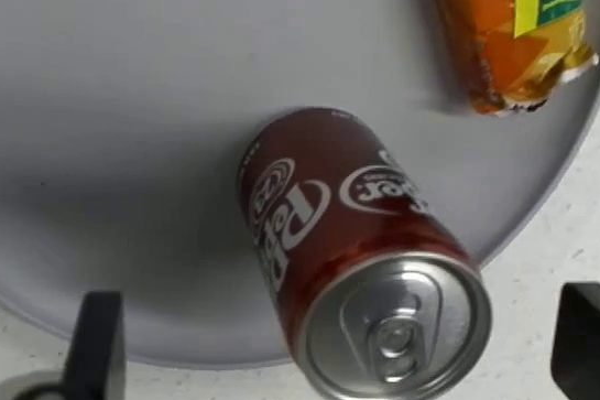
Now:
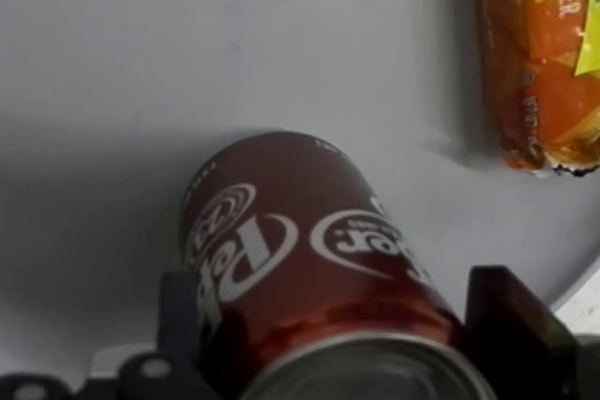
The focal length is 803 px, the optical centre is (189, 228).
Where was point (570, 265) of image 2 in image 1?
[538, 178]
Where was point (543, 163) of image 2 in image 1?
[503, 105]
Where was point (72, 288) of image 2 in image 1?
[159, 258]
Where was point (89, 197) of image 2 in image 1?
[161, 189]
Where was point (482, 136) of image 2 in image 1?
[455, 88]
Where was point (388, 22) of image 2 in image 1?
[366, 18]
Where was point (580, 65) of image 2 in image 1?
[517, 29]
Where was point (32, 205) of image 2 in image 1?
[120, 203]
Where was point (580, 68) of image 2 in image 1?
[517, 32]
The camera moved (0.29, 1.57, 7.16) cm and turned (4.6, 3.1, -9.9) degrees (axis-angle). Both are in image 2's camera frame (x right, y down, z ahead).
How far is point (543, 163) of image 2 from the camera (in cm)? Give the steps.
In image 1: (503, 105)
Lens distortion: small
Corrected for the turn = (503, 105) rotated by (-4.6, -3.1, 9.9) degrees = (463, 222)
Parallax in x = 463 - 543 = -80 px
Pixels from centre = 463 - 189 = 274 px
Depth = (focal length · move right - pixels from centre · move ahead) / parallax = (803 · 0.29 - 274 · 7.16) / (-80) = (232.87 - 1961.84) / (-80) = -1728.97 / (-80) = 21.6 cm
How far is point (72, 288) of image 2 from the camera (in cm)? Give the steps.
In image 1: (159, 258)
Lens distortion: small
Corrected for the turn = (159, 258) rotated by (-4.6, -3.1, 9.9) degrees = (105, 313)
Parallax in x = 105 - 72 = 33 px
Pixels from centre = 105 - 189 = -84 px
Depth = (focal length · move right - pixels from centre · move ahead) / parallax = (803 · 0.29 - (-84) · 7.16) / 33 = (232.87 - (-601.44)) / 33 = 834.31 / 33 = 25.3 cm
